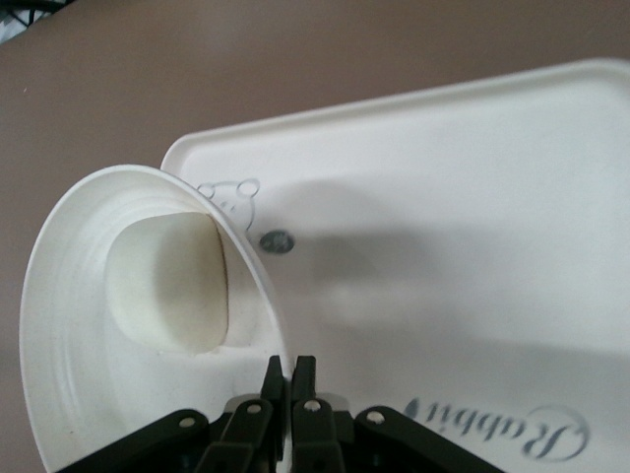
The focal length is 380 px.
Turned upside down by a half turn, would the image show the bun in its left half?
No.

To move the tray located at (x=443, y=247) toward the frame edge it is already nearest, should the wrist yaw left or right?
Left.

